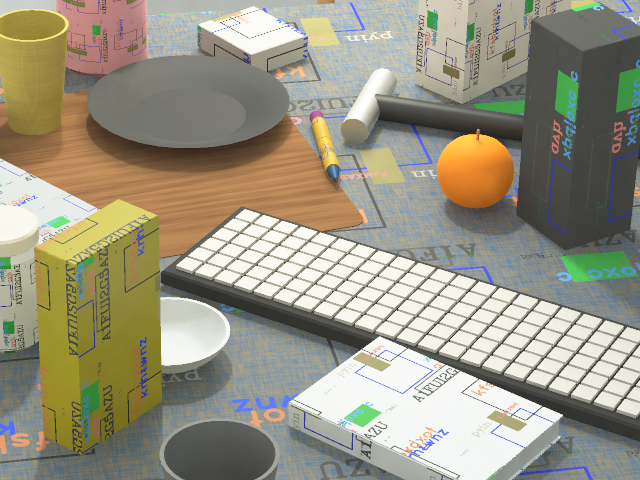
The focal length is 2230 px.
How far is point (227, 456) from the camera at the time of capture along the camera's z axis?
5.187ft

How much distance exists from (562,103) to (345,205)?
230 millimetres

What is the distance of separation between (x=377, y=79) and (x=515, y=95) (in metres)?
0.142

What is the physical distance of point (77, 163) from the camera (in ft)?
6.718

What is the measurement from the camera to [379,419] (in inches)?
65.95

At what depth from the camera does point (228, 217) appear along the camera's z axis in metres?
1.941

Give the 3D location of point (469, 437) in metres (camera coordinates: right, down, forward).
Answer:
(0.111, 0.147, 1.658)

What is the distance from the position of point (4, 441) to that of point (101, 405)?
0.267ft

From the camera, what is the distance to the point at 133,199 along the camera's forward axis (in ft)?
6.538

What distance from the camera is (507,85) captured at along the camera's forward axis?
2.206m

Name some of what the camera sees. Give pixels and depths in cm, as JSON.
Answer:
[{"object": "marker", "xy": [325, 145], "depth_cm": 206.0}, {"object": "hammer", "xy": [422, 113], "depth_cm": 210.9}]

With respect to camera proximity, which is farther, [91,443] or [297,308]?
[297,308]

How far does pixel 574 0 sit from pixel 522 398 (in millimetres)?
786

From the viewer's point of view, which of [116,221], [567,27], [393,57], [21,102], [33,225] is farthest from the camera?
[393,57]

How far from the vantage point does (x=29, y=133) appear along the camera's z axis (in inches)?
82.34

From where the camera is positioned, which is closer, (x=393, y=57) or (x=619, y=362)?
(x=619, y=362)

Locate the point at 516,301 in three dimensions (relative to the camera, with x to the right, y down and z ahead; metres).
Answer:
(0.161, 0.050, 1.829)

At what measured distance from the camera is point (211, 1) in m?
3.988
